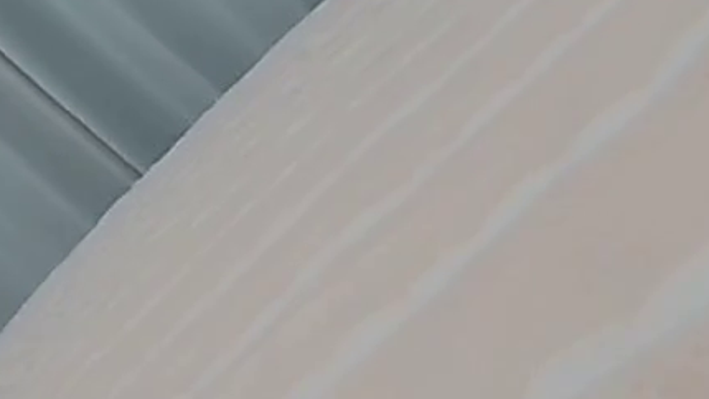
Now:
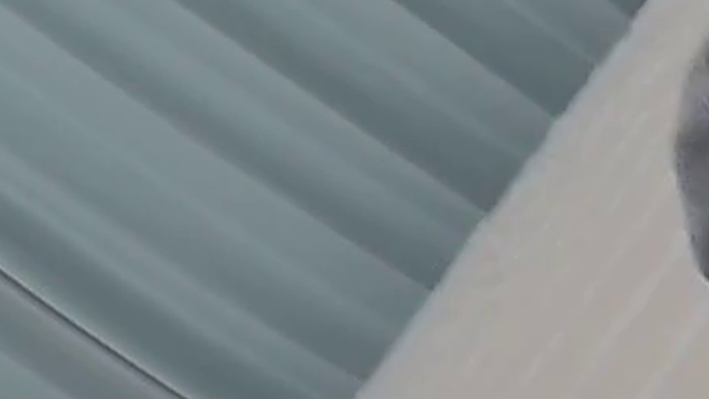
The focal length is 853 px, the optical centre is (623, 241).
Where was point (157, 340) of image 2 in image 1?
[15, 14]
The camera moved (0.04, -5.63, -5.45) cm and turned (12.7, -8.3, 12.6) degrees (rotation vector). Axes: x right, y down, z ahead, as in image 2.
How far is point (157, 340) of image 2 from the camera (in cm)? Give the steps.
In image 1: (15, 14)
Lens distortion: too large to triangulate
Depth ≈ 134.8 cm
